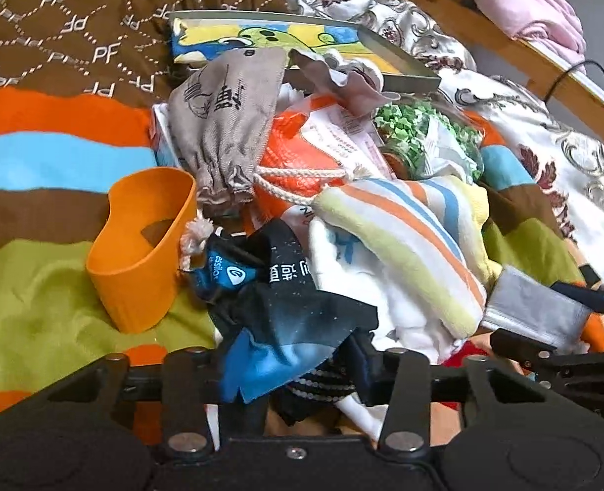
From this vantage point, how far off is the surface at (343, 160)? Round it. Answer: 28 centimetres.
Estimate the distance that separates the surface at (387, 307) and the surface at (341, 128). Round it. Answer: 18 centimetres.
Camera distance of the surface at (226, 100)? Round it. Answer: 24 centimetres.
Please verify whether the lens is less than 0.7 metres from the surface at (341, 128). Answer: Yep.
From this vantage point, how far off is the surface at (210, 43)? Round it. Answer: 48 centimetres.
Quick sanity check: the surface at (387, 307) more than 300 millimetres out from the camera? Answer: Nope.
